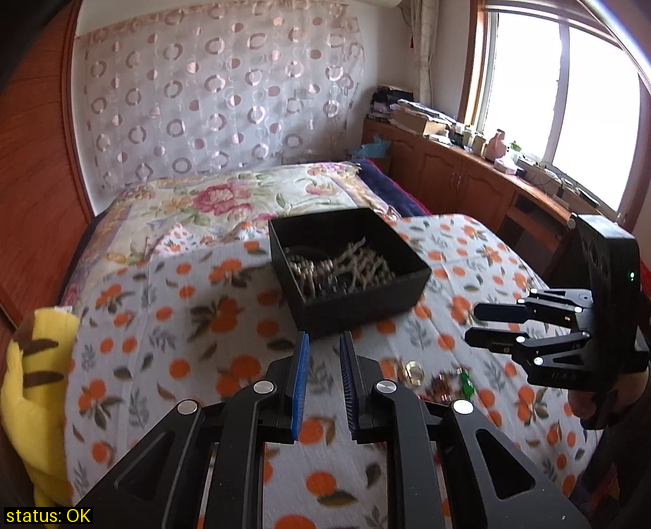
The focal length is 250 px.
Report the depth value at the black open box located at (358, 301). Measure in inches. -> Approx. 8.0in
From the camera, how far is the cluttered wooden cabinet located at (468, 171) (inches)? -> Approx. 47.9in
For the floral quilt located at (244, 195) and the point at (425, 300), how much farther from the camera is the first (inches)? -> Approx. 29.3in
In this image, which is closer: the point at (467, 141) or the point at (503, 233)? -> The point at (503, 233)
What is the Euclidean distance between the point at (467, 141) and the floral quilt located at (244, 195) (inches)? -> Approx. 62.1in
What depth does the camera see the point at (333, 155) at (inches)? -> Approx. 81.1in
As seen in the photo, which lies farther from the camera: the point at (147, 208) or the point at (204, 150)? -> The point at (204, 150)
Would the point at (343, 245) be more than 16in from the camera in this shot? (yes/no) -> No
